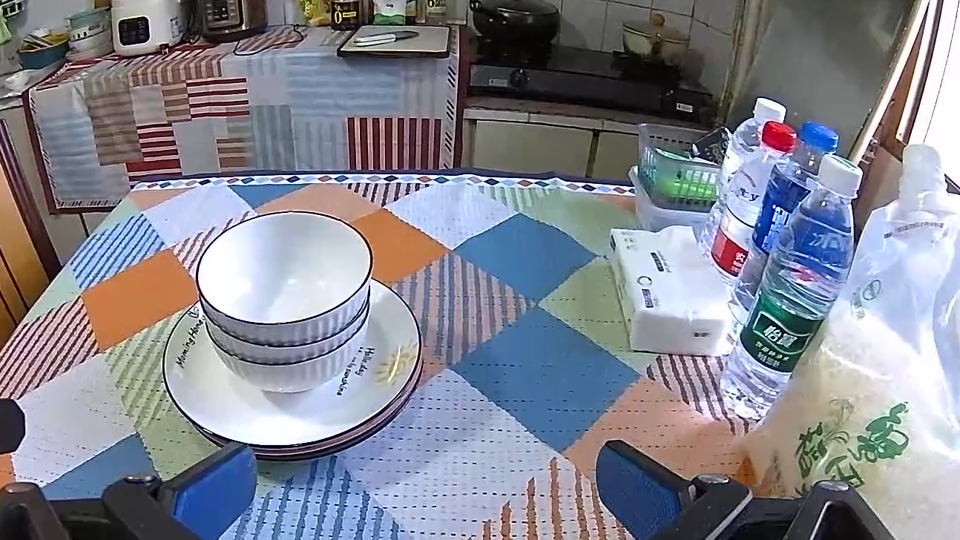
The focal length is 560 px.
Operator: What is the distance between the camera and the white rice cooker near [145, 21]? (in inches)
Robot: 53.0 in
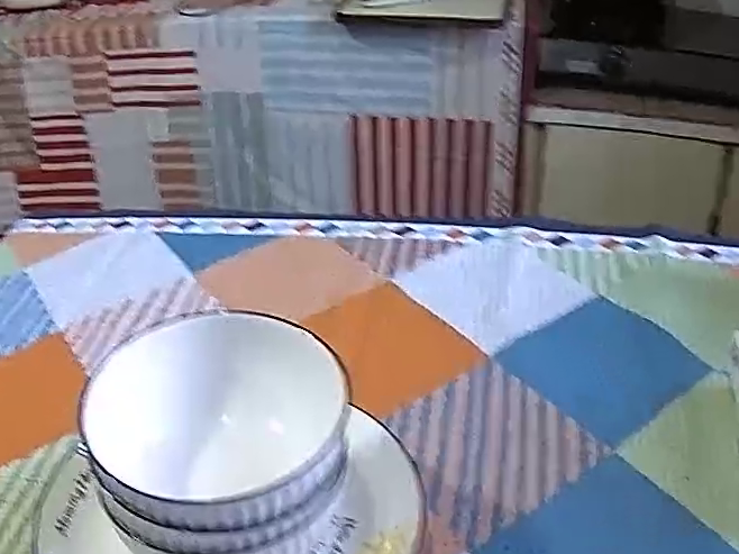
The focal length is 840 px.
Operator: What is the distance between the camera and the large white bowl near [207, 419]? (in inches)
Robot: 14.7 in
